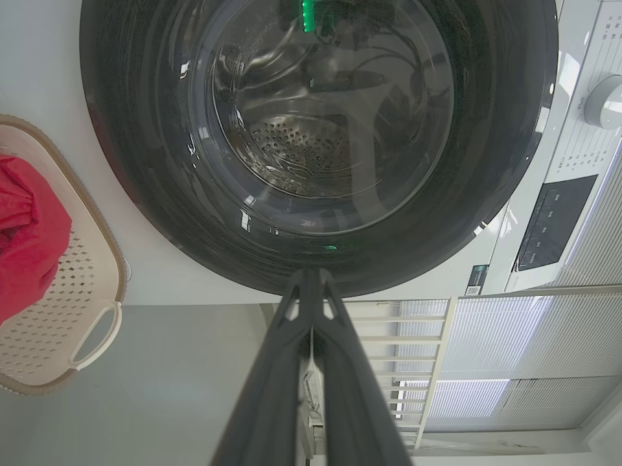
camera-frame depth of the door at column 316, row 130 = 0.42 m.
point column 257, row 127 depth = 0.42 m.
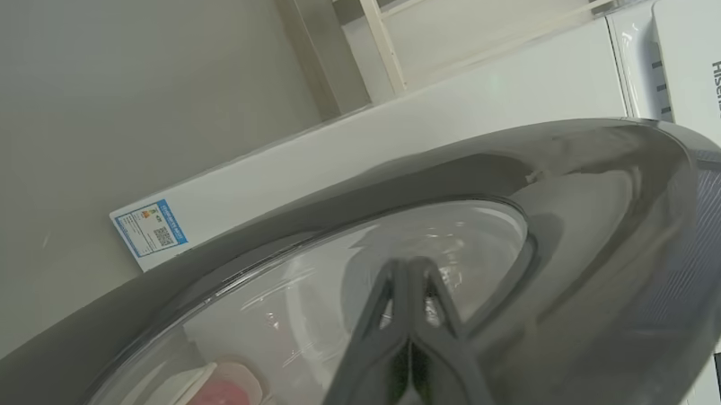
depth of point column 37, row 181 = 0.60 m.
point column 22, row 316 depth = 0.57 m.
